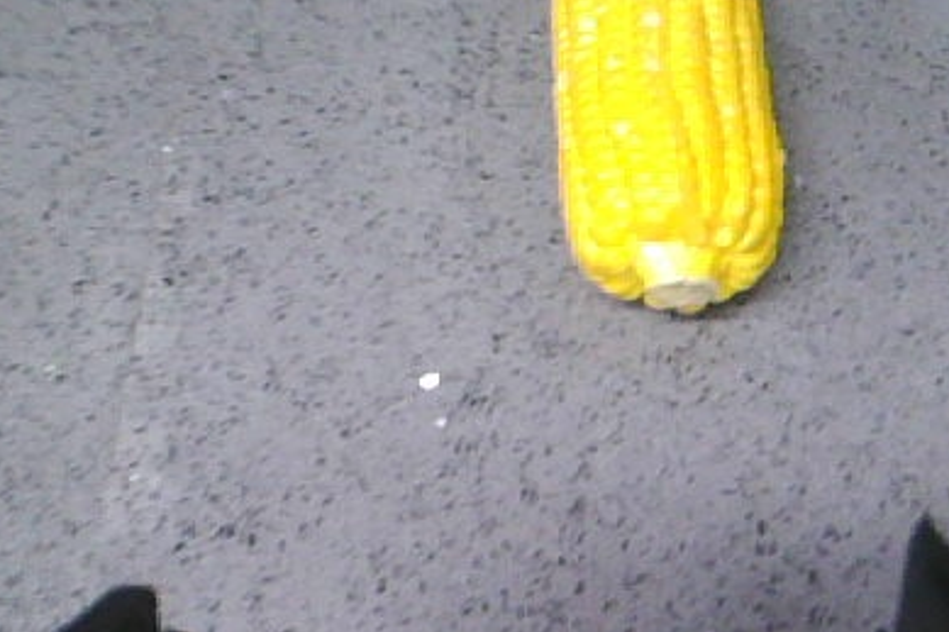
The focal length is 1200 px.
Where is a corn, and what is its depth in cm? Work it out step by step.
Position in the image: (669, 132)
Endpoints: (554, 50), (761, 39)
Size in pixels = √((761 − 554)² + (50 − 39)²) = 207 px
Real size ≈ 4.8 cm
Distance from the camera = focal length × real size ÷ size in pixels = 1200 × 4.8 ÷ 207 = 27.8 cm
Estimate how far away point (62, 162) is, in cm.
31.5
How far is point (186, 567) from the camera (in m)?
0.272
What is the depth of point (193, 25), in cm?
33.2
